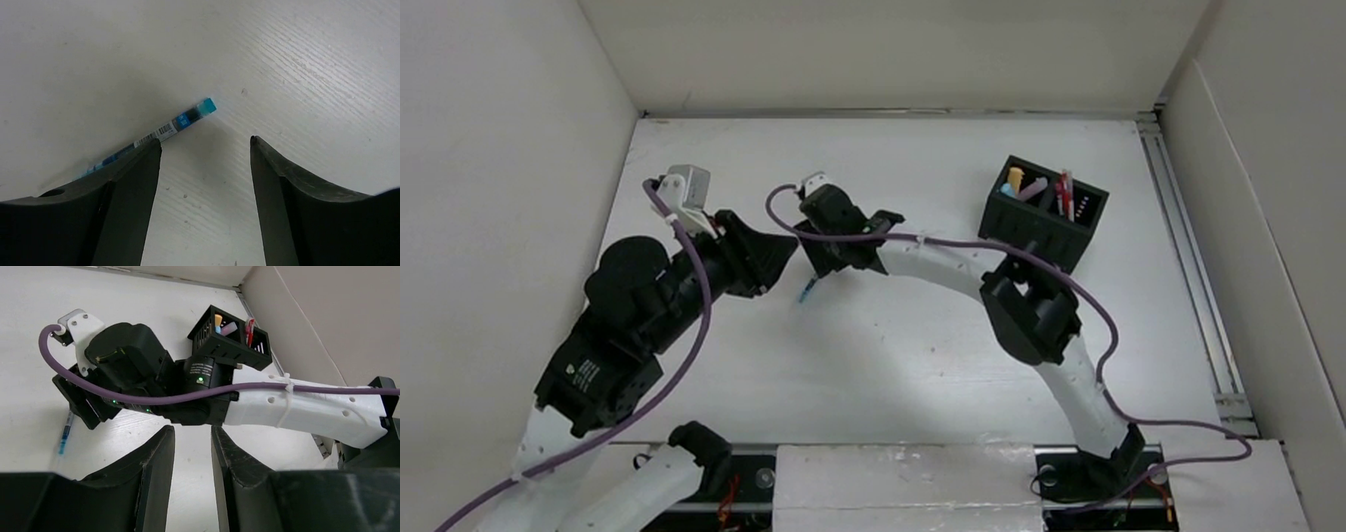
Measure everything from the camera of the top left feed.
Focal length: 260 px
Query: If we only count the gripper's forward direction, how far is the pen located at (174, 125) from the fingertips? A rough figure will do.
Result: 2 cm
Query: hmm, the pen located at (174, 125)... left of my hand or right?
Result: Left
